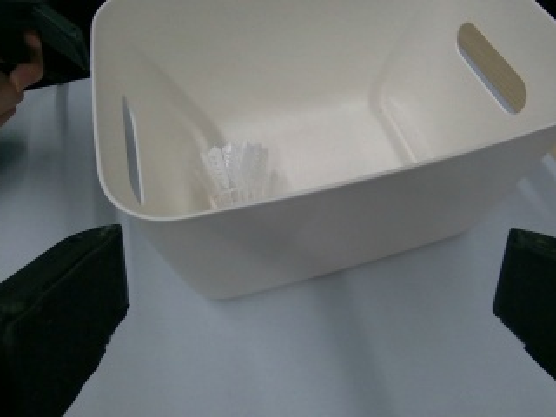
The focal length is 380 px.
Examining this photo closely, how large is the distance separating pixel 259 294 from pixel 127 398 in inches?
4.54

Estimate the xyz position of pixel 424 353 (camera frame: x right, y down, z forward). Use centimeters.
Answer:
(10.4, 10.3, 26.7)

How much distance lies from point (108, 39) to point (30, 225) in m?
0.18

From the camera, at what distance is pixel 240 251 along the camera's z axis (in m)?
0.20

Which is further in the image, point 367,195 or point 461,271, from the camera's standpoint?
point 461,271

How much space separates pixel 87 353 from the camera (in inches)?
2.70

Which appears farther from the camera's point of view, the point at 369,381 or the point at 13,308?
the point at 369,381

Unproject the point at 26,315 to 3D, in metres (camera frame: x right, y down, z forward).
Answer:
(-0.037, 0.016, 0.054)

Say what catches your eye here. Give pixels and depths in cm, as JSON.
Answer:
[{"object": "white feather shuttlecock", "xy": [240, 174], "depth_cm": 30.9}]

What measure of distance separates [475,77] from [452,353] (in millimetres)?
202

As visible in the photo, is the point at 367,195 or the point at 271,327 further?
the point at 271,327

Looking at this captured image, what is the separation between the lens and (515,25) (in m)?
0.24

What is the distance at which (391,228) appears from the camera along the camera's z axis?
236 millimetres

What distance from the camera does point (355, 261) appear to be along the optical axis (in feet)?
0.91

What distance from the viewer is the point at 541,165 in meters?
0.35

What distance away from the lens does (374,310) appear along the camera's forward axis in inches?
11.15

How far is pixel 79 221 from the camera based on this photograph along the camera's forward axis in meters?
0.32

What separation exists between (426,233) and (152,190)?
0.631 feet
